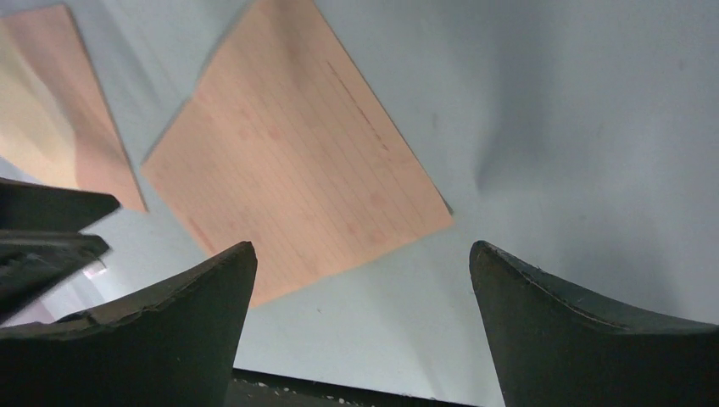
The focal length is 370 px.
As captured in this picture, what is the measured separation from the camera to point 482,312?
0.135 m

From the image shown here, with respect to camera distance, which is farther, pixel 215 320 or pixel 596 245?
pixel 596 245

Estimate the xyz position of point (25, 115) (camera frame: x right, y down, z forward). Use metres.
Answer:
(-0.329, -0.087, 0.352)

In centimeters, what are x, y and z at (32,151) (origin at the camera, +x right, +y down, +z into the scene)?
(-35.1, -5.7, 38.4)

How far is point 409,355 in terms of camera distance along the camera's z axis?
0.226m

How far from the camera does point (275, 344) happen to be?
30.6cm

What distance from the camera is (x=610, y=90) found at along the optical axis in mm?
119

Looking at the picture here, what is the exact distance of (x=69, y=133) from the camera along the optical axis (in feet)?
1.061

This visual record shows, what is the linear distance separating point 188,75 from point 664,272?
0.252 m

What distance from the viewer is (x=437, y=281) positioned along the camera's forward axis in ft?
0.624

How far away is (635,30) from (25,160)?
55.0 cm

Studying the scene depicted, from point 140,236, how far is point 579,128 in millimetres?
364

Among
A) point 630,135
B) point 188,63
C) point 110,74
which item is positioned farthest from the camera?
point 110,74

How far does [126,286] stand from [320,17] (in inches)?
16.00

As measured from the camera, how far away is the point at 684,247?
0.420 ft

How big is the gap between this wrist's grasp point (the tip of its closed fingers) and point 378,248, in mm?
52

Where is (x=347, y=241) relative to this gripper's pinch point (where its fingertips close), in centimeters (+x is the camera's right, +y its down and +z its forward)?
(-0.8, 0.3, 6.0)

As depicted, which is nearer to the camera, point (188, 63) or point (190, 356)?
point (190, 356)

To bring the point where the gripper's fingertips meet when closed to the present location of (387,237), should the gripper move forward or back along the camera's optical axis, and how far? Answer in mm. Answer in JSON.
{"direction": "forward", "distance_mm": 44}

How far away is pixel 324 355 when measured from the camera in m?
0.275

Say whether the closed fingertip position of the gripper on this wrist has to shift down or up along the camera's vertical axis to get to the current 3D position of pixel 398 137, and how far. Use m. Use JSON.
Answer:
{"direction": "up", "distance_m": 0.048}

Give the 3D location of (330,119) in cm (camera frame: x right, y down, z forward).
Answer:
(-1.6, -4.2, 18.0)

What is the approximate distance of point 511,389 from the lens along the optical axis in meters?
0.108

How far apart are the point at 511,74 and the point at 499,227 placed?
64 mm

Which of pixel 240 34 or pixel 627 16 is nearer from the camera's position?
pixel 627 16

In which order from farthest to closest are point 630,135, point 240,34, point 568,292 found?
1. point 240,34
2. point 630,135
3. point 568,292

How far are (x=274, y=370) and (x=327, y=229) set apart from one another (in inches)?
7.26
